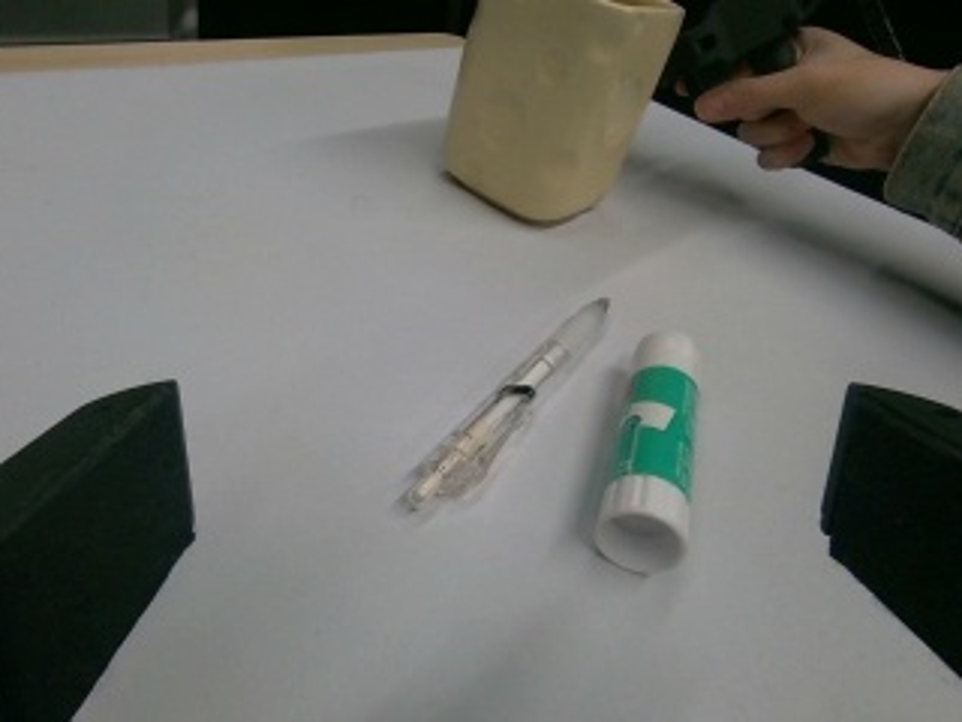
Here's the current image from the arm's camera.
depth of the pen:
7.7 in.
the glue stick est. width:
0.8 in.
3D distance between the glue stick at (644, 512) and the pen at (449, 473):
2.2 in.
